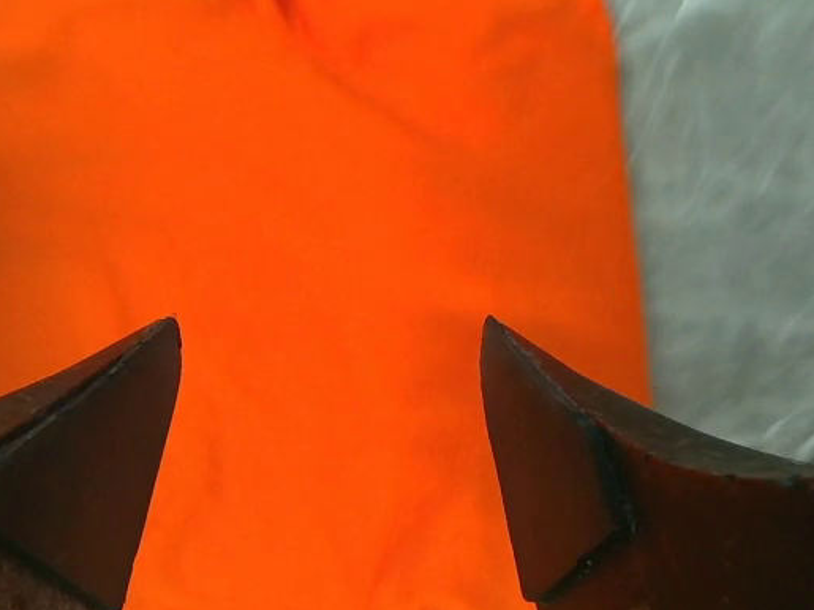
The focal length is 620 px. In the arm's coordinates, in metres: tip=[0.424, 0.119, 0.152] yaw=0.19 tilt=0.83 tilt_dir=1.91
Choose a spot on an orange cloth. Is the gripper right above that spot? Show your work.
Orange cloth: pixel (339, 150)
Where the gripper would land: (390, 283)
Offset right in the picture ≈ -0.023 m
Offset up in the picture ≈ 0.059 m
Picture right, in the arm's axes = (cos(yaw), sin(yaw)) = (cos(0.19), sin(0.19)) = (0.982, 0.189)
Picture up, in the arm's axes = (-sin(yaw), cos(yaw)) = (-0.189, 0.982)
Move = offset right * picture right + offset up * picture up = -0.023 * (0.982, 0.189) + 0.059 * (-0.189, 0.982) = (-0.034, 0.054) m
New position = tip + move = (0.424, 0.119) + (-0.034, 0.054) = (0.390, 0.173) m
Distance to move = sqrt((-0.034)^2 + 0.054^2) = 0.064 m
Lined up (within 0.02 m)? 0.064 >= 0.02, so no
